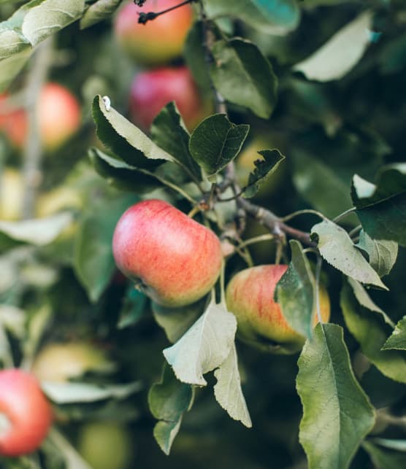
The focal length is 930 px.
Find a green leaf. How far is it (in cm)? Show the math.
Location: (98, 246)
Edges: (89, 297), (110, 200)
Size in pixels = sqrt((110 - 89)^2 + (297 - 200)^2) = 99 px
Actual size ≈ 7.8 cm
Distance from the camera = focal length * actual size / size in pixels = 930 * 7.8 / 99 = 73.3 cm
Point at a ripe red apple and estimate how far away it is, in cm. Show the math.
Location: (166, 253)
Edges: (121, 216), (210, 288)
Size in pixels = sqrt((210 - 121)^2 + (288 - 216)^2) = 114 px
Actual size ≈ 7.2 cm
Distance from the camera = focal length * actual size / size in pixels = 930 * 7.2 / 114 = 58.7 cm
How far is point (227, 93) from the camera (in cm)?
64.8
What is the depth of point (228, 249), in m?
0.625
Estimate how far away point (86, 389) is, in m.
0.743
